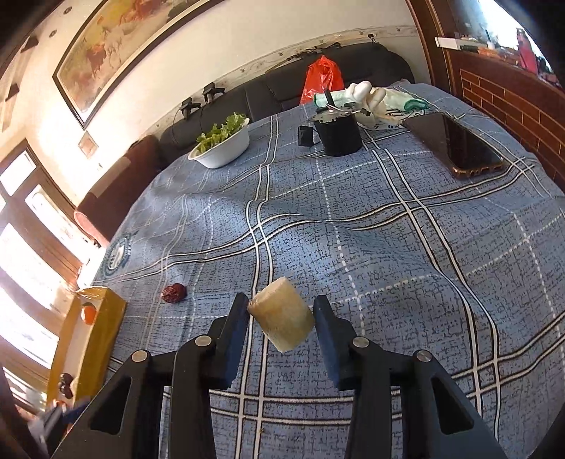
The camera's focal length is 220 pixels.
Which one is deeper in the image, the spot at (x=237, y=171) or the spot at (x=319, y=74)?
the spot at (x=319, y=74)
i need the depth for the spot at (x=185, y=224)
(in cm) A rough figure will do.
about 32 cm
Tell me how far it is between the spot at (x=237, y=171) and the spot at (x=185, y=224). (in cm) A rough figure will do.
about 12 cm
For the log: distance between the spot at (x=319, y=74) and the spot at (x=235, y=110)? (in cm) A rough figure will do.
about 68 cm
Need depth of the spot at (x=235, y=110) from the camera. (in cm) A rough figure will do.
about 119 cm
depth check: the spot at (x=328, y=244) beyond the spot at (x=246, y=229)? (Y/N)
N
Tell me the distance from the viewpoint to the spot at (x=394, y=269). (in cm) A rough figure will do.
about 12 cm
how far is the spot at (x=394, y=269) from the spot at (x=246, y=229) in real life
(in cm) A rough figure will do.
about 15 cm
